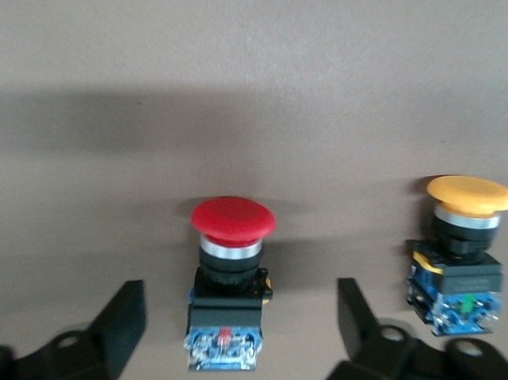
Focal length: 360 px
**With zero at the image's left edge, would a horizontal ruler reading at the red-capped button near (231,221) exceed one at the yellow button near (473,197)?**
no

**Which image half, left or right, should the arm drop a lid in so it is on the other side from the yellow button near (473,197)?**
left

